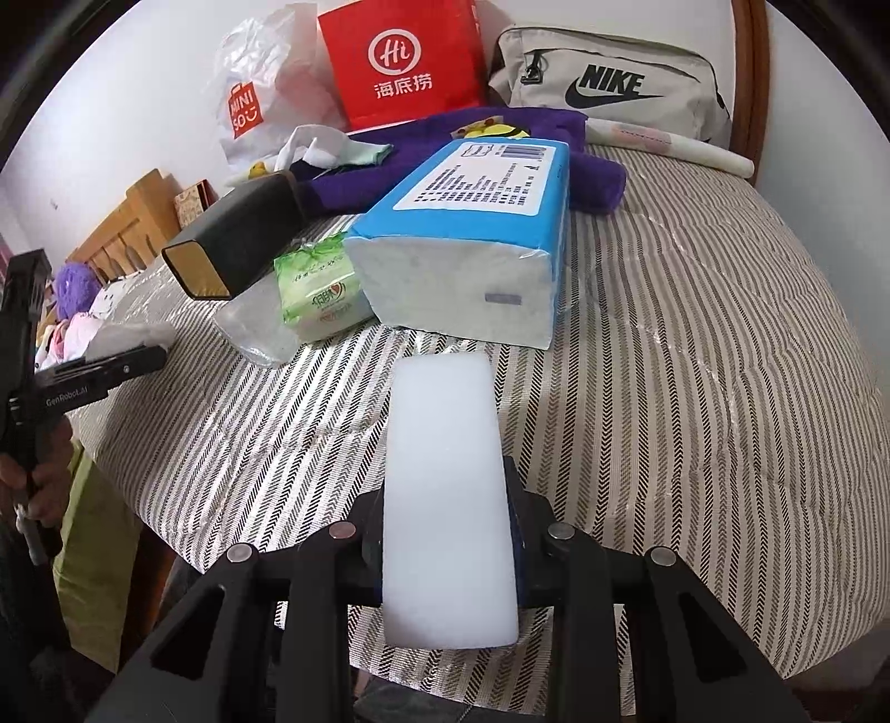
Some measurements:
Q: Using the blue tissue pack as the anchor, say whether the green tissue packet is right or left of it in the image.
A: left
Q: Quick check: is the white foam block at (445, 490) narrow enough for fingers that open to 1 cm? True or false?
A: false
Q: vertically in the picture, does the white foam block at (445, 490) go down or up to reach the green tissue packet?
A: up
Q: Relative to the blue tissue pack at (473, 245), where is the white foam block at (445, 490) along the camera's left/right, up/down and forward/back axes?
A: left by 0.9 cm; down by 7.5 cm; back by 3.7 cm
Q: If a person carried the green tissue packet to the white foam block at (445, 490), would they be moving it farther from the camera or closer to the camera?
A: closer
